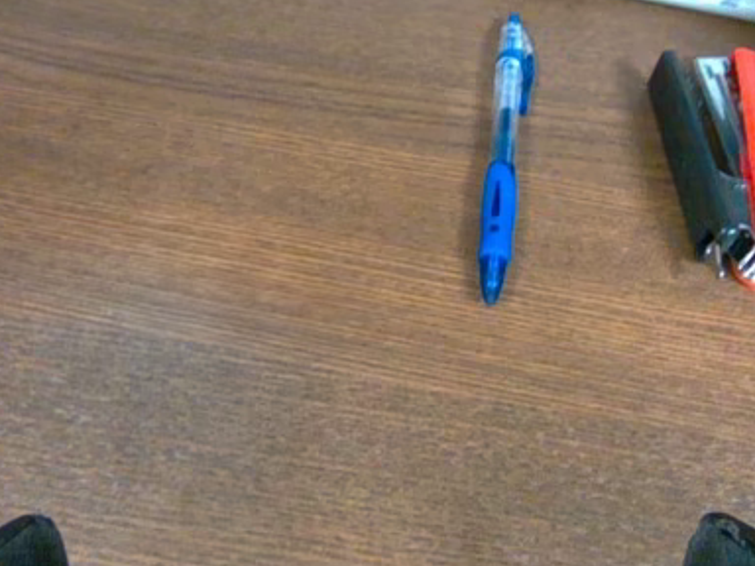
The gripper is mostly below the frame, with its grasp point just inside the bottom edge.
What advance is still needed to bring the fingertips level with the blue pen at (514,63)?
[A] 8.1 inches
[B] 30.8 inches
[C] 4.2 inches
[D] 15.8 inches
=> [A] 8.1 inches
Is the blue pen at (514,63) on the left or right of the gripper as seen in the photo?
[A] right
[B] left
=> [A] right
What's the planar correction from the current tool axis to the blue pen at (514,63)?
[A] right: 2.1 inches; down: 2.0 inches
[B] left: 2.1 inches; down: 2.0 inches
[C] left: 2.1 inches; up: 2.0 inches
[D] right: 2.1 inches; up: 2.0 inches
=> [D] right: 2.1 inches; up: 2.0 inches
